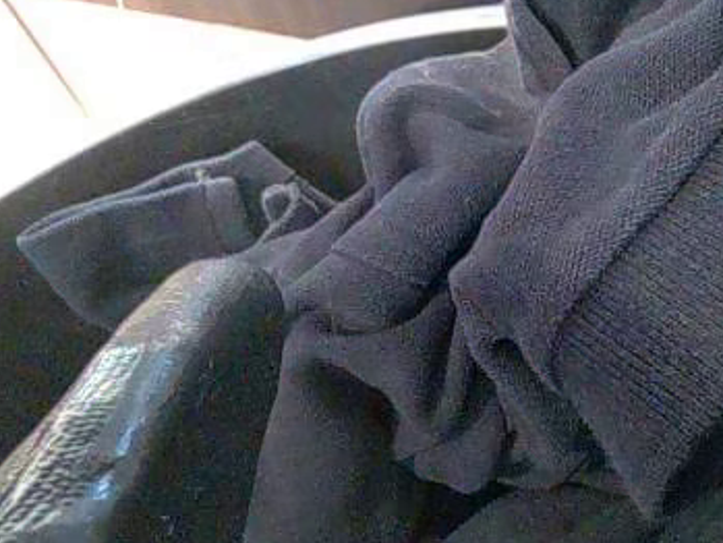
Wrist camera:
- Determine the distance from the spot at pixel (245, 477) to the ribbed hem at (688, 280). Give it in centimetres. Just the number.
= 5.8
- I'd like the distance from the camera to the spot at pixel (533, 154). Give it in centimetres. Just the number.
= 13.2
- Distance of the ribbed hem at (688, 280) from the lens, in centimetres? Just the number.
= 10.3
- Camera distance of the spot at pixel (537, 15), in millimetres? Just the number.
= 169
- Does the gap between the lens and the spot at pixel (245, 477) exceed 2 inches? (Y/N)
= Y.
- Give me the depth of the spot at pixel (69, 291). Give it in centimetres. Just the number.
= 25.2
